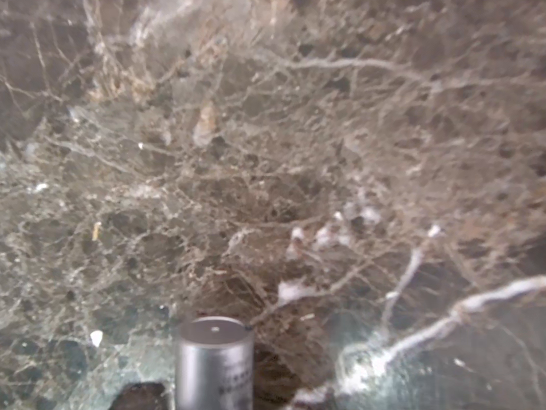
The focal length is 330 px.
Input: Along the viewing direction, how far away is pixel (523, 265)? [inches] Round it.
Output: 4
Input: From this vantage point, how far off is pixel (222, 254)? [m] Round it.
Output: 0.11
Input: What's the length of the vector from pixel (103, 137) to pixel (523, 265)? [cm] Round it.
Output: 14
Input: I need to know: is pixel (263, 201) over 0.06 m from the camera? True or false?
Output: True
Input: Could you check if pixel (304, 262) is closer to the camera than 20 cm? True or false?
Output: True
